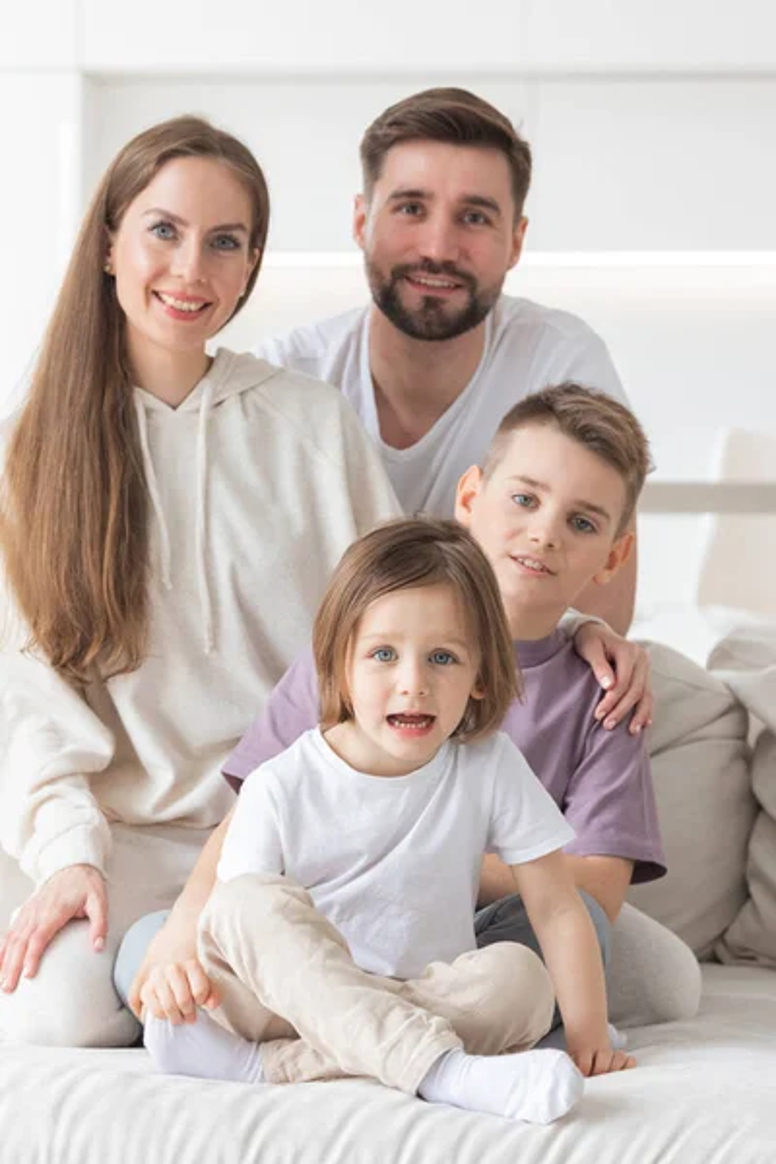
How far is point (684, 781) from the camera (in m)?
2.26
